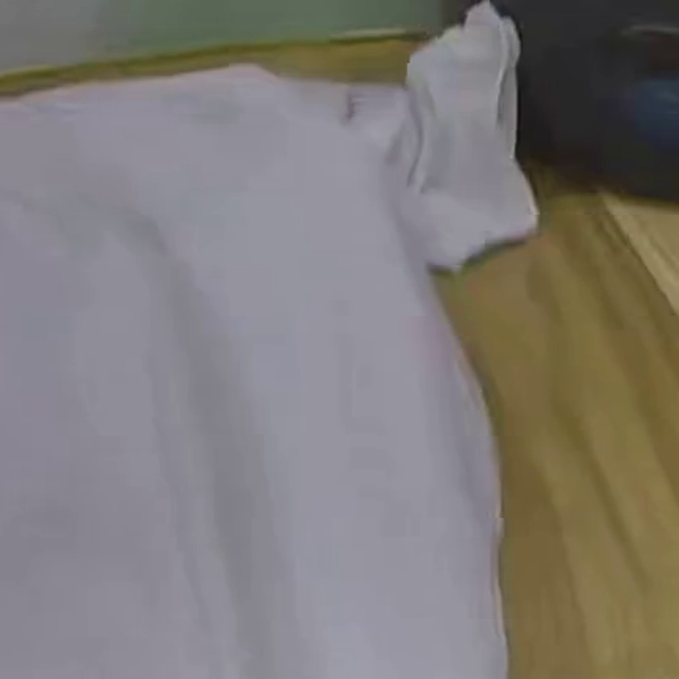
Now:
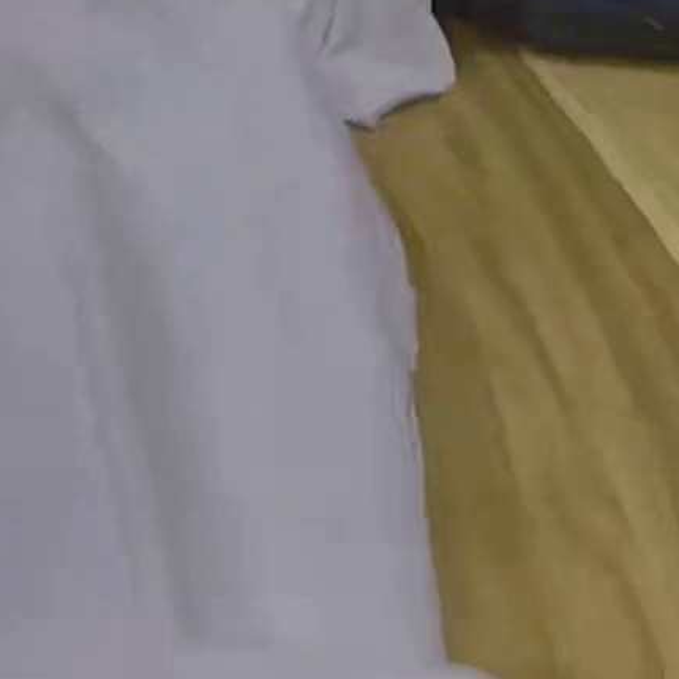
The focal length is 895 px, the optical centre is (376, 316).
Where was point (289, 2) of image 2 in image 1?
[376, 136]
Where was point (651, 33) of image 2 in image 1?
out of view
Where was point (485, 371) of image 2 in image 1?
[558, 530]
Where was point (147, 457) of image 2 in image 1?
[231, 601]
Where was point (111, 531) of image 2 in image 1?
[195, 673]
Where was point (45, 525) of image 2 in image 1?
[130, 662]
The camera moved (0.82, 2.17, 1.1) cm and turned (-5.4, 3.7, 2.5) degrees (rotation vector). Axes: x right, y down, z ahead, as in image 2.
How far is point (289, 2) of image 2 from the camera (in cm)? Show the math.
Same point in image 1: (376, 136)
Lens distortion: too large to triangulate
Depth: about 41.8 cm
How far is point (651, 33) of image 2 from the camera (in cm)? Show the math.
Same point in image 1: out of view, so can't triangulate
Depth: about 41.1 cm
